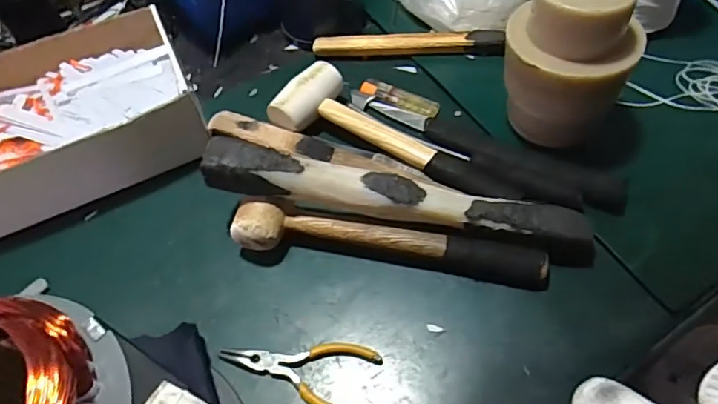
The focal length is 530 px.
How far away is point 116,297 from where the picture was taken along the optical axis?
1.527 feet

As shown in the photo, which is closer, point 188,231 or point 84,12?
point 188,231

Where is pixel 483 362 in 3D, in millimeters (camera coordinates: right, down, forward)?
(95, 122, 404)

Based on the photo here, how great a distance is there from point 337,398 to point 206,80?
0.40 metres

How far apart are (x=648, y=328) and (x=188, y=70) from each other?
55.1cm

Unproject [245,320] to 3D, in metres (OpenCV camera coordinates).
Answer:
(-0.091, 0.096, 0.438)

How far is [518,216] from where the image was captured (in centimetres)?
41.9

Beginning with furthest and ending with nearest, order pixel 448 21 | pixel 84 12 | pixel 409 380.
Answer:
pixel 84 12 → pixel 448 21 → pixel 409 380

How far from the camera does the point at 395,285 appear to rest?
1.458ft

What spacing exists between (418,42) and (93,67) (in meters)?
0.36

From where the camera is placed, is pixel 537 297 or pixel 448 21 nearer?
pixel 537 297

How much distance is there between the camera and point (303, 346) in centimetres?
42.3

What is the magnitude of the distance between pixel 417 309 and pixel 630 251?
7.33 inches

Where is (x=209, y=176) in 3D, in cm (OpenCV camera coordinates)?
(-12.1, -2.1, 43.5)

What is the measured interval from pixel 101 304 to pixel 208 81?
0.931 feet

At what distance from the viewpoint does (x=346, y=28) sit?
25.38 inches

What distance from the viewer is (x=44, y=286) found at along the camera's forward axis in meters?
0.48

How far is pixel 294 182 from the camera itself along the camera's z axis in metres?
0.43

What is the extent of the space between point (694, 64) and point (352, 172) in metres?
0.41

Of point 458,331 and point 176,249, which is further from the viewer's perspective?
point 176,249

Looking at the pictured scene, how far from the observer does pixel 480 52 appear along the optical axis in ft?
1.93

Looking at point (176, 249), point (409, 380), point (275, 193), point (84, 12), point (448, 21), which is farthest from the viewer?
point (84, 12)

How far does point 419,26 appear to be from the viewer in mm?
633
